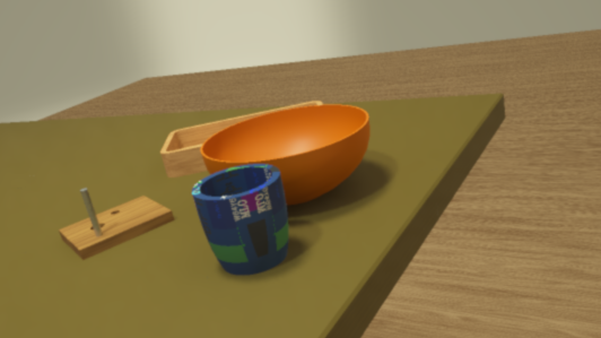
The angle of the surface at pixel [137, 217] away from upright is 89°.
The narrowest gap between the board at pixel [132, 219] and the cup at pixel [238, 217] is 8.9 cm.
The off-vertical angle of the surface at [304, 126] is 16°.
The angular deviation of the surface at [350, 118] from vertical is 7°.
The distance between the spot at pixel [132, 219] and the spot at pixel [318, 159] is 16.5 cm.
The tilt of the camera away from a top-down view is 70°.
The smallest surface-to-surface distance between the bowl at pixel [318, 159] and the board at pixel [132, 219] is 4.5 cm.
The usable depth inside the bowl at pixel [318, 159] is 5.0 cm.
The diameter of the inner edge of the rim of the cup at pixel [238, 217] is 4.7 cm.
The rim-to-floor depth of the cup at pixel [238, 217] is 5.1 cm.
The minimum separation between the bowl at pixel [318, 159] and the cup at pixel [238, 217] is 1.1 cm.
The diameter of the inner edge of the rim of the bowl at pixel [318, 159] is 13.0 cm.
